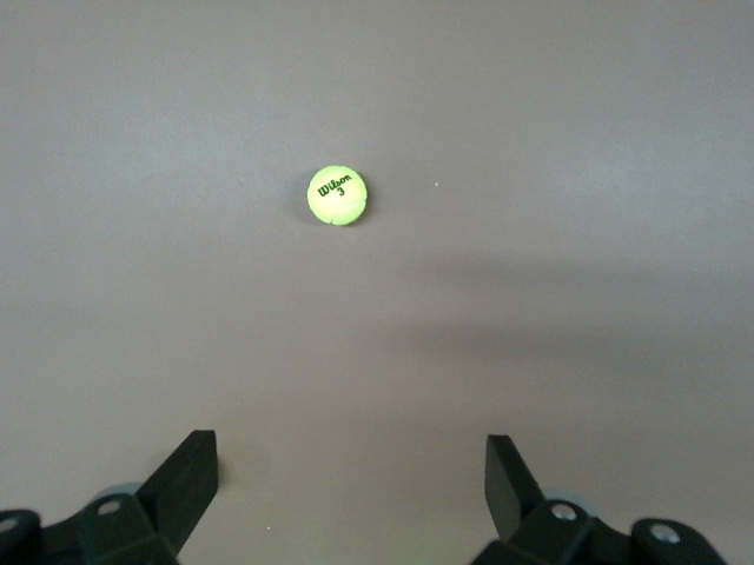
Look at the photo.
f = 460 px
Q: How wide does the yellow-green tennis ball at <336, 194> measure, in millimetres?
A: about 67 millimetres
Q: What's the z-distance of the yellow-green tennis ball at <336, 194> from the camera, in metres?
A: about 0.513 metres
